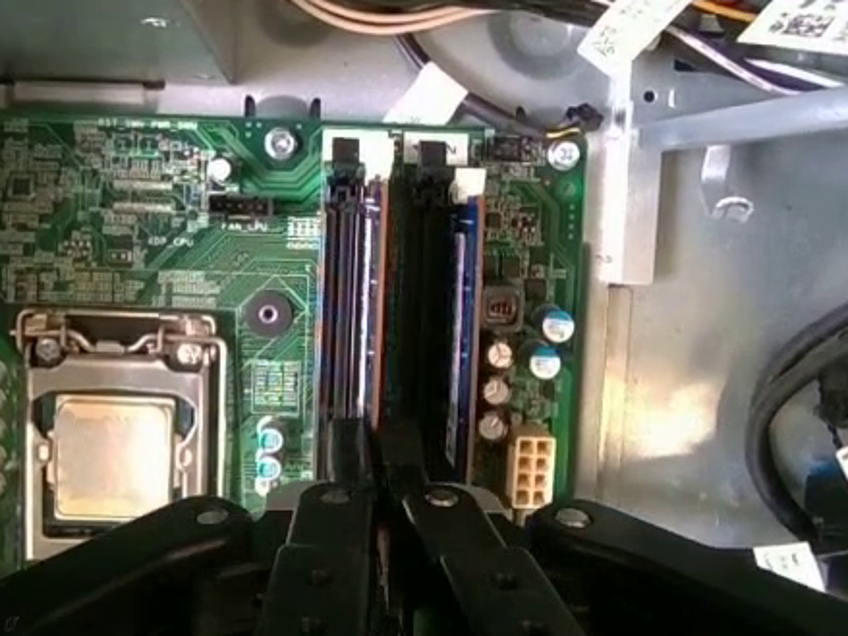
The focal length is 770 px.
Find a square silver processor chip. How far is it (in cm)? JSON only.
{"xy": [113, 441], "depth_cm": 19.3}
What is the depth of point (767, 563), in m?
0.193
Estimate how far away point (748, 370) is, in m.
0.217
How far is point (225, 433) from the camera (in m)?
0.196
